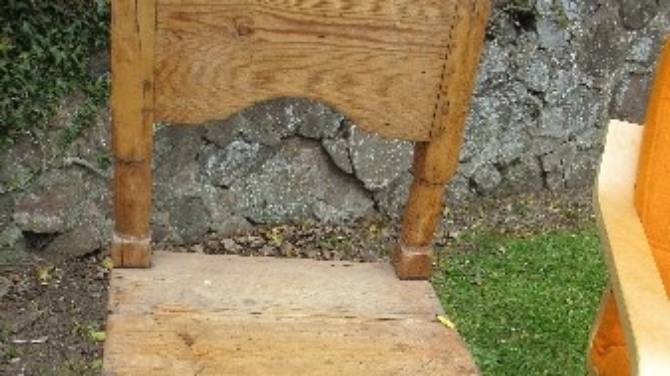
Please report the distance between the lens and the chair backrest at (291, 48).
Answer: The chair backrest at (291, 48) lies at roughly 1.50 meters from the camera.
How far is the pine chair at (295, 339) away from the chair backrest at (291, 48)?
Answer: Measured point to point, the pine chair at (295, 339) and the chair backrest at (291, 48) are 0.34 meters apart.
